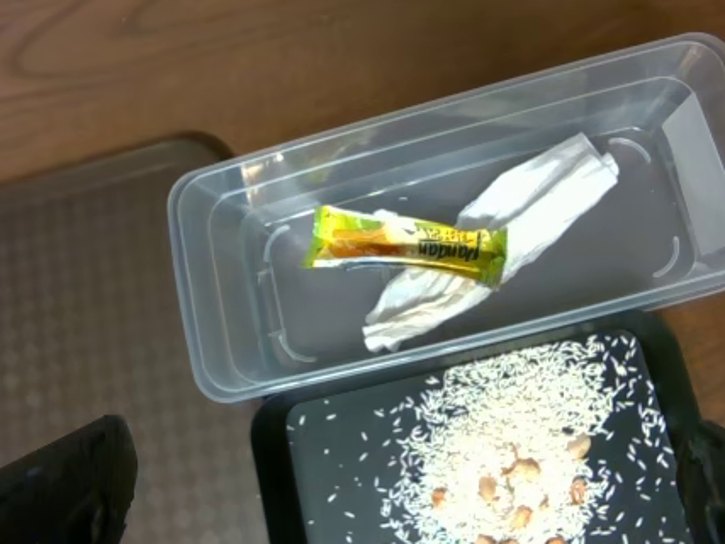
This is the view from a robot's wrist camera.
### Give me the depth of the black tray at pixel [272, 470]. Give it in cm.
38.2 centimetres

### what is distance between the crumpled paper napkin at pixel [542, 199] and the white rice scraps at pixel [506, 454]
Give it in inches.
6.6 inches

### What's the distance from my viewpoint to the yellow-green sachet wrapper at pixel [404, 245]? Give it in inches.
14.3 inches

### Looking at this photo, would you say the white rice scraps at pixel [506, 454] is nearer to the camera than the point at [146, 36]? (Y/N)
Y

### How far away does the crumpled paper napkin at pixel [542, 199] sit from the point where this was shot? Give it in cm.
35.1 centimetres

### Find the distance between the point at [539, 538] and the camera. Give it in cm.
34.5 centimetres

